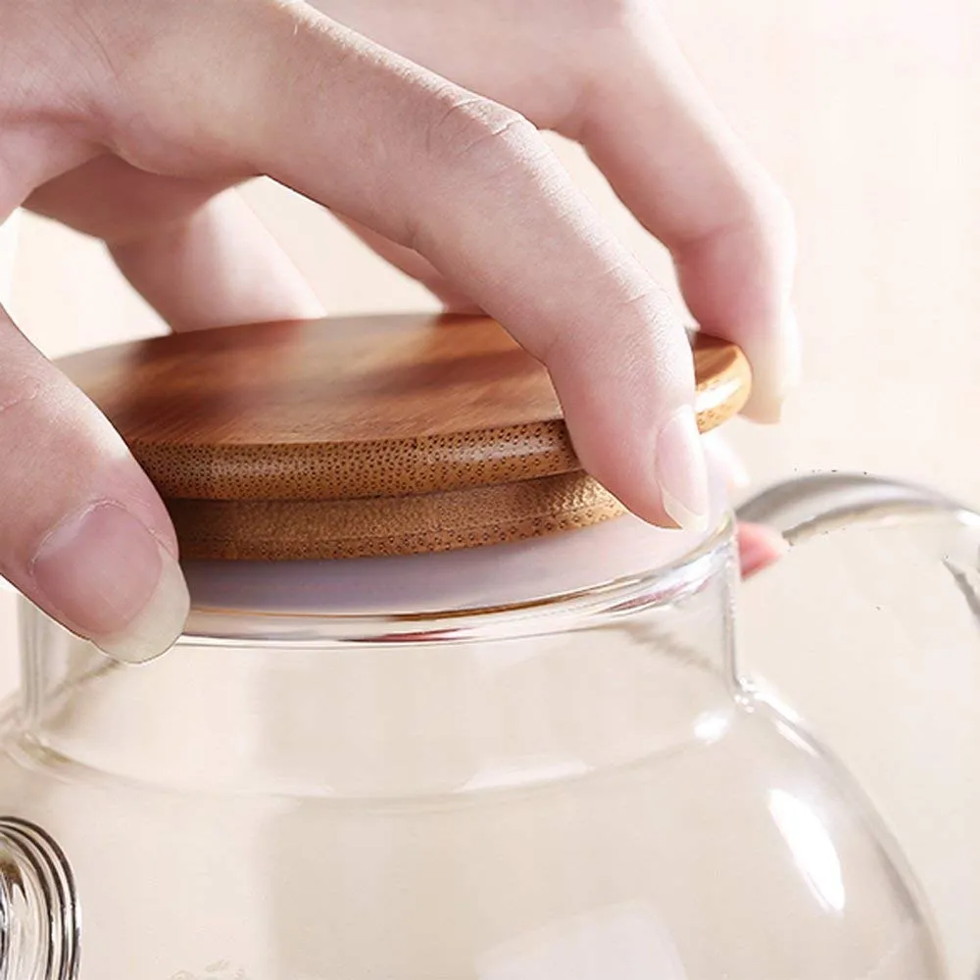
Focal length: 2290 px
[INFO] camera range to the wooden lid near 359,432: 24.6 cm
